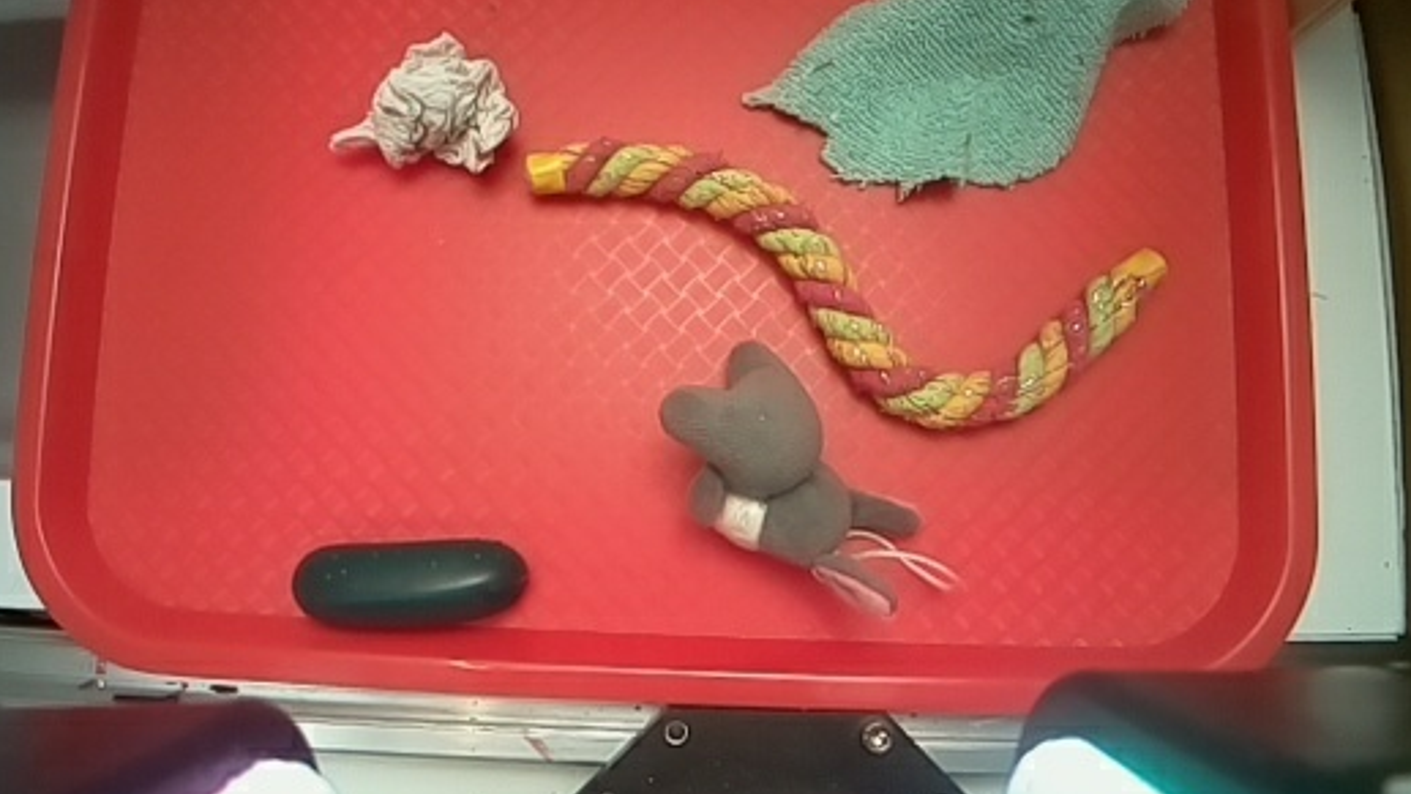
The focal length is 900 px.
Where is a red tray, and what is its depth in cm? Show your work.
Position in the image: (110, 364)
Edges: (44, 216), (1300, 272)
Size in pixels = √((1300 − 44)² + (272 − 216)²) = 1257 px
Physical size ≈ 38.5 cm
Distance from the camera = focal length × physical size ÷ size in pixels = 900 × 38.5 ÷ 1257 = 27.6 cm
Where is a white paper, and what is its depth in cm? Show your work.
Position in the image: (435, 110)
Edges: (396, 168), (488, 61)
Size in pixels = √((488 − 396)² + (168 − 61)²) = 141 px
Physical size ≈ 4.3 cm
Distance from the camera = focal length × physical size ÷ size in pixels = 900 × 4.3 ÷ 141 = 27.4 cm
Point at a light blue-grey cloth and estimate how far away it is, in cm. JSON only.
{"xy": [986, 39], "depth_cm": 26.8}
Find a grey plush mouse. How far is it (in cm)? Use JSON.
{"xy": [765, 470], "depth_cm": 23.5}
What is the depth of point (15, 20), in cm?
30.0
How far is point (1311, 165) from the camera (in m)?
0.283
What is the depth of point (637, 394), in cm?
27.4
